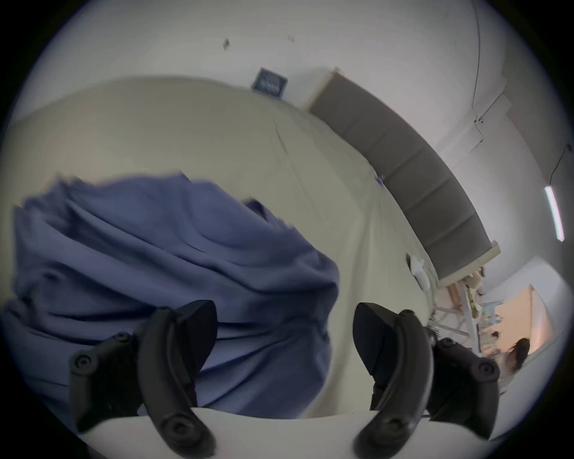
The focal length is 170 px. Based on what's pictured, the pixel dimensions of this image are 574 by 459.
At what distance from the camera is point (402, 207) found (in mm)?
569

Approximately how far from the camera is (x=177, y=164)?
281 mm

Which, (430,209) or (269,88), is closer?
(430,209)

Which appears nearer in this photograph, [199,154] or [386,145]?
[199,154]

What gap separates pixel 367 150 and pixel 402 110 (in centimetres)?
67.4

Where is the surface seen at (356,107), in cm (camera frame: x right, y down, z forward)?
(33.0, -58.6, 62.4)

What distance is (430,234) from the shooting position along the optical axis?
0.497 m

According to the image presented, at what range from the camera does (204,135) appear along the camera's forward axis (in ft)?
1.207

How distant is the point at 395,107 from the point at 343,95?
0.535 meters

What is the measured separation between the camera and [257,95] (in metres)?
0.660

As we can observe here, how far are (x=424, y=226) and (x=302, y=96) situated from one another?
0.903 m

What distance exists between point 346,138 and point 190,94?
72.3 cm

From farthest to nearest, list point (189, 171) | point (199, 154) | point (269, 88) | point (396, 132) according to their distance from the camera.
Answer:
point (269, 88), point (396, 132), point (199, 154), point (189, 171)

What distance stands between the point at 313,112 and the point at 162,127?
31.21 inches

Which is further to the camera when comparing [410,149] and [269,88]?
[269,88]

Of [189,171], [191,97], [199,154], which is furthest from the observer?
[191,97]

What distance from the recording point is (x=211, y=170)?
315 millimetres

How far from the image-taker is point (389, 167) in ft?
1.913

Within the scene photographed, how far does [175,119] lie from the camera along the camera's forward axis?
34.5cm

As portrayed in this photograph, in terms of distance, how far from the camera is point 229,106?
0.533m

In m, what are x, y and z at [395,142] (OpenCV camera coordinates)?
(0.442, -0.360, 0.544)

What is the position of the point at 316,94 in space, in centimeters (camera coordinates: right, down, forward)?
(16.9, -79.1, 77.4)

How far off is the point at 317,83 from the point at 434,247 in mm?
999
